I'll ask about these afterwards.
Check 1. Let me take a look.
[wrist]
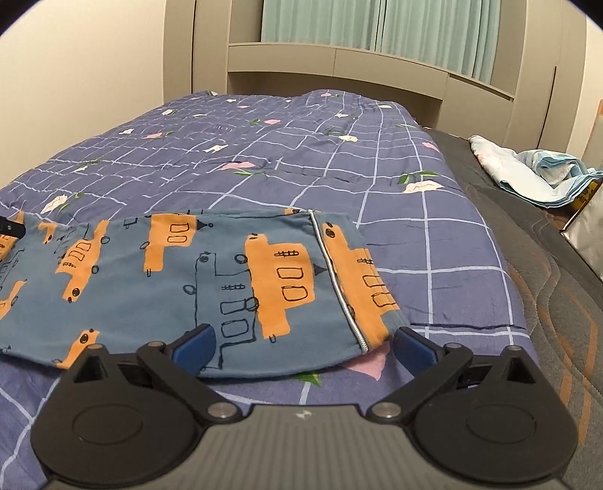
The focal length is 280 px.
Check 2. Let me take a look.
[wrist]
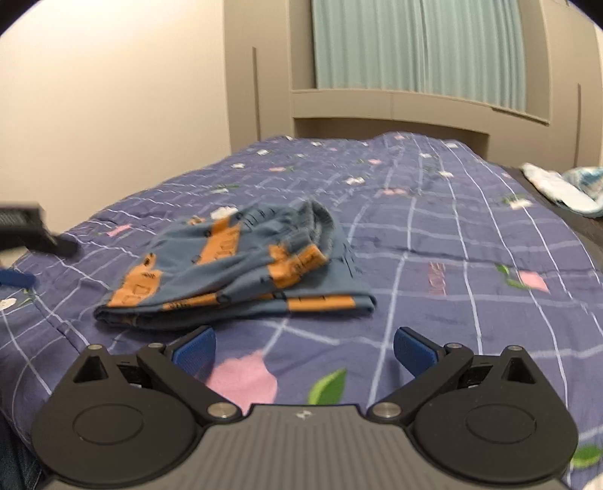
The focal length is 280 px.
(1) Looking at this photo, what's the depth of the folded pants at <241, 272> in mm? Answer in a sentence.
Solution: That's 191 mm.
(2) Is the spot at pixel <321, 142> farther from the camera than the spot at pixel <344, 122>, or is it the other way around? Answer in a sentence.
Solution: The farther one is the spot at pixel <344, 122>.
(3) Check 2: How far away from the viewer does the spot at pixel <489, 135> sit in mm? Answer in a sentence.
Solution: It's roughly 1379 mm from the lens.
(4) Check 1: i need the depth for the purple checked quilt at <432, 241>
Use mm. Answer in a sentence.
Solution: I'd estimate 230 mm.
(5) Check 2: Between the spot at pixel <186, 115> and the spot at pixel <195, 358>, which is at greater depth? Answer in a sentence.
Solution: It would be the spot at pixel <186, 115>.
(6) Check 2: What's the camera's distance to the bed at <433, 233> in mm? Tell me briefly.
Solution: Around 309 mm.
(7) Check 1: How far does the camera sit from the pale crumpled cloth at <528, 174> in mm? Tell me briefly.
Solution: Approximately 615 mm.
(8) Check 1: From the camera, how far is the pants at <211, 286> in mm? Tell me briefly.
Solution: Somewhere near 179 mm.
